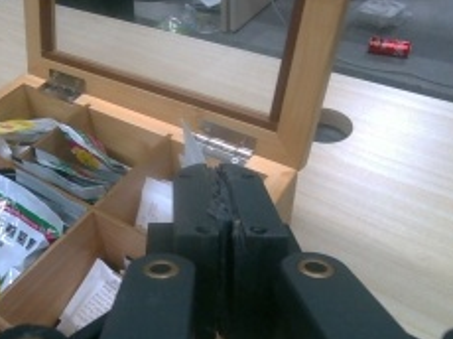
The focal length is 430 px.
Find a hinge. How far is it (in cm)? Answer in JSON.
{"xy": [227, 144], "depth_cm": 25.3}
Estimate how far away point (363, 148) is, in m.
0.35
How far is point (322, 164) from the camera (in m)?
0.34
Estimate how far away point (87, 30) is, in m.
0.31
